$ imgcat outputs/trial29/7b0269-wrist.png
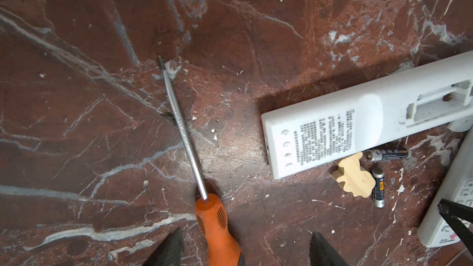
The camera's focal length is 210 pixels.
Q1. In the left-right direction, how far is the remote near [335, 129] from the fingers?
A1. 6.6 cm right

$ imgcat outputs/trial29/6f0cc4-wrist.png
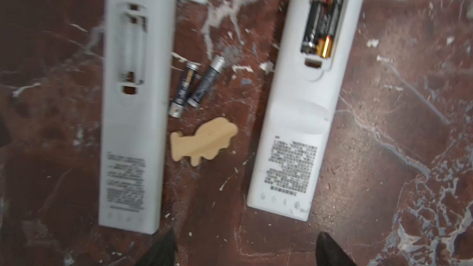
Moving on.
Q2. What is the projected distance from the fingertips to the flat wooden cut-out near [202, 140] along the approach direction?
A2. 8.6 cm

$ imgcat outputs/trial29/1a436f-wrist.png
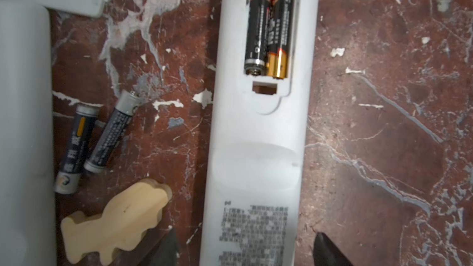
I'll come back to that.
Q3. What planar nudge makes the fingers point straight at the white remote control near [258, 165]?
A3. 0.7 cm right, 2.6 cm up

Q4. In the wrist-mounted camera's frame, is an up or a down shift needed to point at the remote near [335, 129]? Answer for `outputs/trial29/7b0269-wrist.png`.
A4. Up

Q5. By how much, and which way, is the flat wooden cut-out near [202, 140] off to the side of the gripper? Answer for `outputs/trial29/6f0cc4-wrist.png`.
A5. 3.2 cm left

